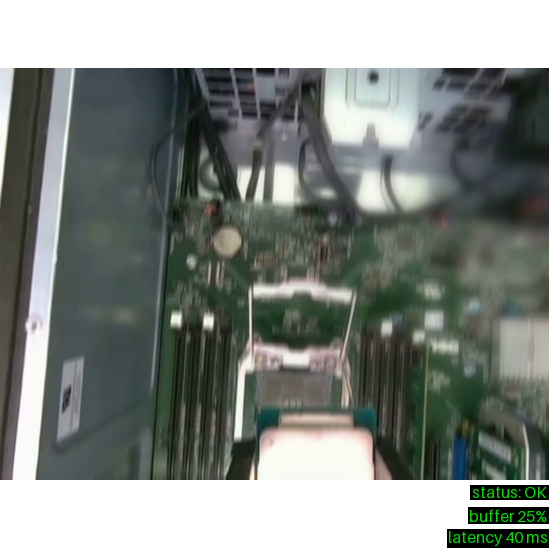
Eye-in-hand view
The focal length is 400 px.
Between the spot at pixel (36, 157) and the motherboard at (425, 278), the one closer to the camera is the spot at pixel (36, 157).
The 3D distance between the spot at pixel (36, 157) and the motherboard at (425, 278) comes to 23 centimeters.
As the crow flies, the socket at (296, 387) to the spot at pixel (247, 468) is 14 centimeters.
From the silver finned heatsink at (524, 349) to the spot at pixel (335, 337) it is 13 centimeters.
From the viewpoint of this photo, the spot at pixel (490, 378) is 27 centimeters away.
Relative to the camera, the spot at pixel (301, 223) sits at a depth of 28 centimeters.
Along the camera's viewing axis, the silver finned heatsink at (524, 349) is 26 centimeters out.
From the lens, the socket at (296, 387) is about 26 centimeters away.
